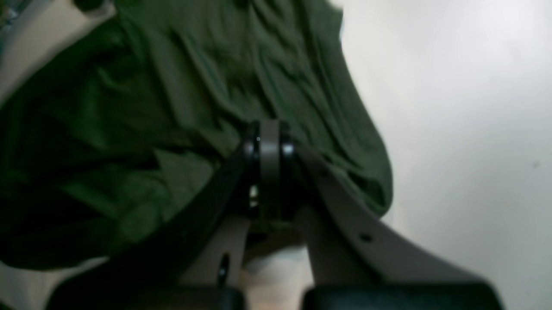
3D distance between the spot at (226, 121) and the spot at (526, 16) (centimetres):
24
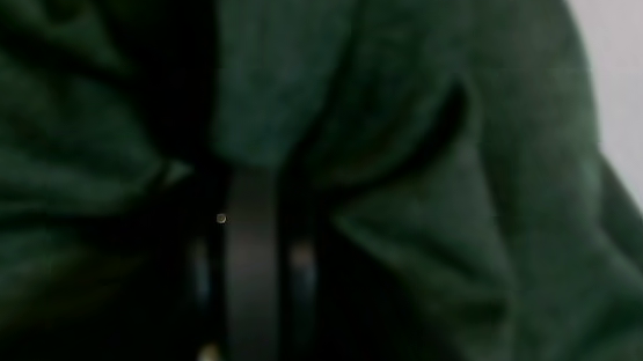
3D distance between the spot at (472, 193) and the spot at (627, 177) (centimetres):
3
